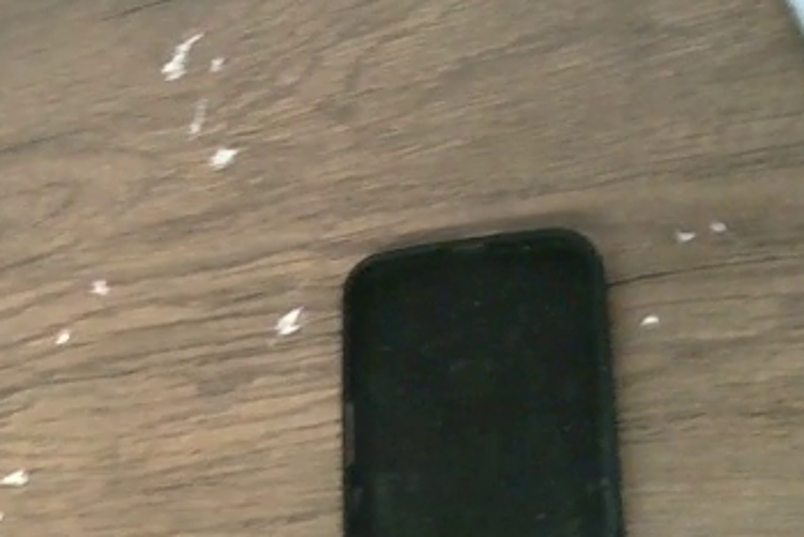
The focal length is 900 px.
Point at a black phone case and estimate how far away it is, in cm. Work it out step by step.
Pixel: (482, 505)
Endpoints: (344, 517), (620, 517)
Size in the image = 620 − 344 = 276 px
True size ≈ 7.6 cm
Depth = focal length × true size / size in the image = 900 × 7.6 / 276 = 24.8 cm
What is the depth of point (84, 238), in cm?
33.1
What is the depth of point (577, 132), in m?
0.26
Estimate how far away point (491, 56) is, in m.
0.28
